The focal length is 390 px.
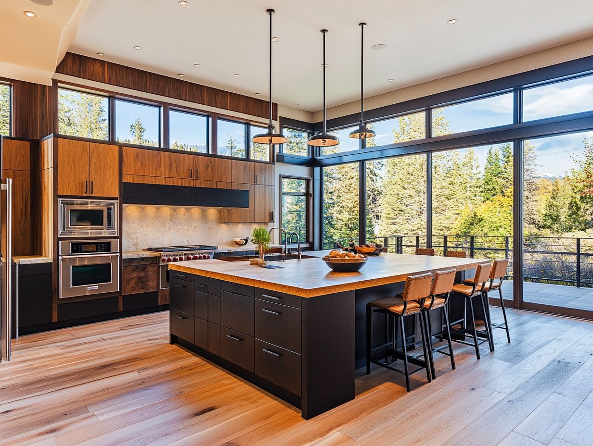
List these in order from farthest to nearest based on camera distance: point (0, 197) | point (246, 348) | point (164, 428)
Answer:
point (0, 197), point (246, 348), point (164, 428)

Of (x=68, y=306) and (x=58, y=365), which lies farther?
(x=68, y=306)

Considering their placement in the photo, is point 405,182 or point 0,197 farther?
point 405,182

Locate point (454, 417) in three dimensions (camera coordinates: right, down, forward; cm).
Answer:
(104, 129, 258)

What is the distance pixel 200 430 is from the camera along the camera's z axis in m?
2.44

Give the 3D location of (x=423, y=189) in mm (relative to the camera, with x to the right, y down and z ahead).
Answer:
(2202, -589, 6797)

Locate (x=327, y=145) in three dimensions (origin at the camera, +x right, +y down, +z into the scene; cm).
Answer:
(38, -95, 479)

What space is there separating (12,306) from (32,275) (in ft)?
1.29

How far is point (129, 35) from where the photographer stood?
16.1 ft

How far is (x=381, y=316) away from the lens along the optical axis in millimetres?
3533

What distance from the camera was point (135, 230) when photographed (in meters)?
6.05

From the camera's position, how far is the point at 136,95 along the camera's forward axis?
602 cm

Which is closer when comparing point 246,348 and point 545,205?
point 246,348

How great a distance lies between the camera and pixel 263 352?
2963 mm

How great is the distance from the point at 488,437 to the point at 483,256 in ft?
13.7

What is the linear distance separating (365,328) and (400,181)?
14.1 feet

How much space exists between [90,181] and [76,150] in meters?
0.42

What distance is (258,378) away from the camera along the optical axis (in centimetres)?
311

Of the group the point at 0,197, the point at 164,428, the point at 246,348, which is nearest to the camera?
the point at 164,428

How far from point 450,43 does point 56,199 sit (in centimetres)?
544

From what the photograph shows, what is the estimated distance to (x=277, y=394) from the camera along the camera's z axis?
2928mm

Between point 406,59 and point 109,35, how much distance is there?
13.2ft

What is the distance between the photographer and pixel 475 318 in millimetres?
4547
